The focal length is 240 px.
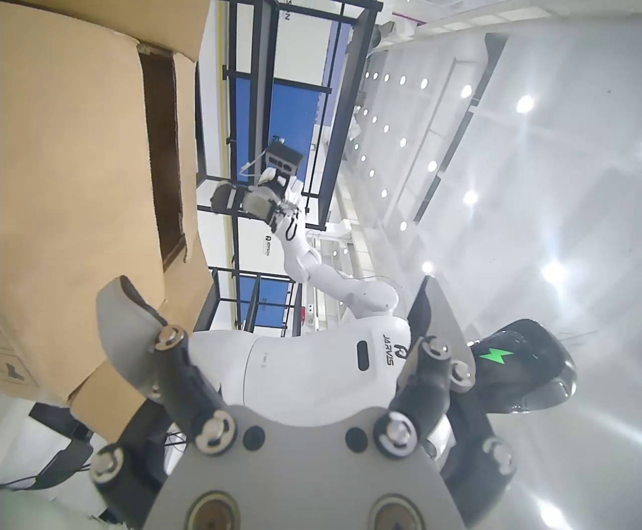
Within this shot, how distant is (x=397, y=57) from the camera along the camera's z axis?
4.729 metres

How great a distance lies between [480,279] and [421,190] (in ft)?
6.508

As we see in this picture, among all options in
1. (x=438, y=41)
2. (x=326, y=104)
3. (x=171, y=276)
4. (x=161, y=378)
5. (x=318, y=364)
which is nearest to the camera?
(x=161, y=378)

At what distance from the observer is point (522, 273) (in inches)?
126.09

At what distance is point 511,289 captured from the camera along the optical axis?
3.346 m

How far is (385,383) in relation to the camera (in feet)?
1.470

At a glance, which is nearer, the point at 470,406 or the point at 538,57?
the point at 470,406

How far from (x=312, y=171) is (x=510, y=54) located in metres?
3.307

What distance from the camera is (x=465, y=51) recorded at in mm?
3469

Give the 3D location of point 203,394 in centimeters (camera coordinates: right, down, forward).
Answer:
(-2.9, 3.6, 6.7)

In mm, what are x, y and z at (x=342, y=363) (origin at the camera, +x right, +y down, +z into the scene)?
(76, 201, 510)

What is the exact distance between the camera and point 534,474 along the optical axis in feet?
8.222

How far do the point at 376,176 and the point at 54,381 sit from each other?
20.486ft

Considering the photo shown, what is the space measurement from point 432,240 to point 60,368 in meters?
5.147

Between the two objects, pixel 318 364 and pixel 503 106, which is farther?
pixel 503 106

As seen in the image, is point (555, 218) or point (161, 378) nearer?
point (161, 378)

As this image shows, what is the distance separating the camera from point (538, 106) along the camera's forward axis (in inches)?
110.44

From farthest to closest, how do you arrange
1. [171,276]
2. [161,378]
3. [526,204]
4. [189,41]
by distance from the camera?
[526,204] → [171,276] → [189,41] → [161,378]

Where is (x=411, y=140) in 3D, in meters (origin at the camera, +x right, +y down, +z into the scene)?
(2.076, -2.557, 4.672)

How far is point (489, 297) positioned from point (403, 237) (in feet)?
6.547

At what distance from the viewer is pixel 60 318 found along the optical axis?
15.1 centimetres

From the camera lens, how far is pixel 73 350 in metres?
0.166

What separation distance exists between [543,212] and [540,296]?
1.092m
